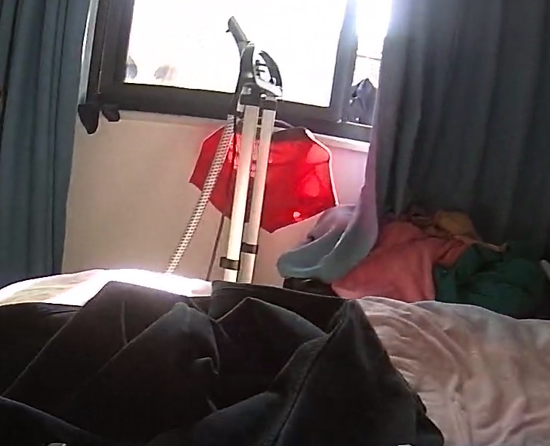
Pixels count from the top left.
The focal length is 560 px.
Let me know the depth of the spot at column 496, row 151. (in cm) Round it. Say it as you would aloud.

One hundred eighty-three centimetres.

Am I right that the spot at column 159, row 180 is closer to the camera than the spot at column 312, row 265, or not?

No.

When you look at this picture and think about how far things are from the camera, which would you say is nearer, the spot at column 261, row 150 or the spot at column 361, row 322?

The spot at column 361, row 322.

